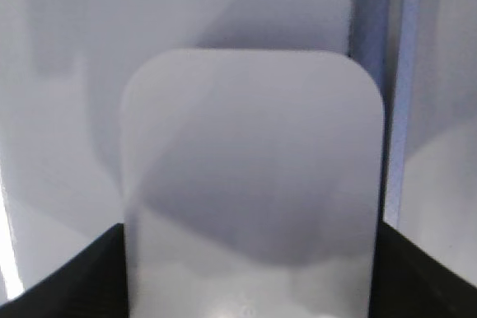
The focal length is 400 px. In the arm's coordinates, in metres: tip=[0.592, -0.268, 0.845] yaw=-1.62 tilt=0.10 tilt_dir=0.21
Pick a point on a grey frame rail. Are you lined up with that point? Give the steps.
Grey frame rail: pixel (403, 103)
Where the gripper would land: (246, 247)
Gap right in the picture ≈ 0.048 m
Gap up in the picture ≈ 0.040 m
Picture right, in the arm's axes = (cos(yaw), sin(yaw)) = (cos(-1.62), sin(-1.62)) = (-0.049, -0.999)
Picture up, in the arm's axes = (-sin(yaw), cos(yaw)) = (0.999, -0.049)
Move = gap right * picture right + gap up * picture up = 0.048 * (-0.049, -0.999) + 0.040 * (0.999, -0.049) = (0.038, -0.050) m
Goal = tip + move = (0.592, -0.268) + (0.038, -0.050) = (0.630, -0.318) m
Length of the move = sqrt(0.038^2 + (-0.050)^2) = 0.063 m
Lined up (within 0.02 m)? 0.063 >= 0.02, so no
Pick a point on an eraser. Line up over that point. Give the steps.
Eraser: pixel (249, 169)
Where the gripper would land: (246, 247)
Gap right in the picture ≈ 0.001 m
Gap up in the picture ≈ 0.030 m
Picture right, in the arm's axes = (cos(yaw), sin(yaw)) = (cos(-1.62), sin(-1.62)) = (-0.049, -0.999)
Picture up, in the arm's axes = (-sin(yaw), cos(yaw)) = (0.999, -0.049)
Move = gap right * picture right + gap up * picture up = 0.001 * (-0.049, -0.999) + 0.030 * (0.999, -0.049) = (0.030, -0.002) m
Goal = tip + move = (0.592, -0.268) + (0.030, -0.002) = (0.622, -0.270) m
Length of the move = sqrt(0.030^2 + (-0.002)^2) = 0.030 m
Lined up to begin with (within 0.02 m)? 0.030 >= 0.02, so no
